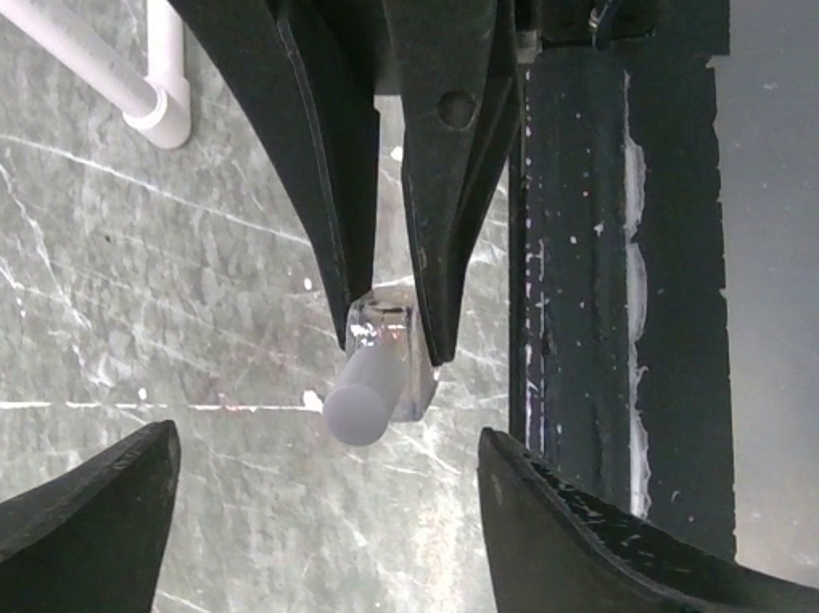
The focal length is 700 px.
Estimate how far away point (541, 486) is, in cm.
10.8
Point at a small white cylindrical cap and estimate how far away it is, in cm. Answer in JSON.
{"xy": [361, 401], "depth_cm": 15.6}
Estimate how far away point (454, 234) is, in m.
0.173
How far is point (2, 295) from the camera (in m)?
0.532
